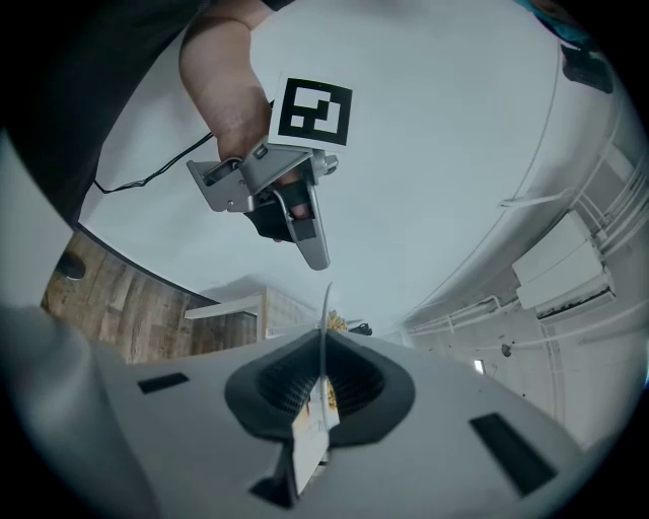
range to the spot at <287, 126>:
9.3 centimeters
the spot at <204, 183> camera depth:
12.2 centimeters
depth to the spot at <226, 169>:
12.6 centimeters
d(the spot at <287, 126>, the spot at <204, 183>):
10.0 centimeters
the spot at <355, 314>/the spot at <225, 336> farther from lens:
the spot at <355, 314>
depth to the spot at <462, 260>:
108.1 centimeters
viewer distance to the spot at <386, 122>:
30.3 centimeters
the spot at <355, 314> to the spot at <225, 336> dist:
164.3 centimeters
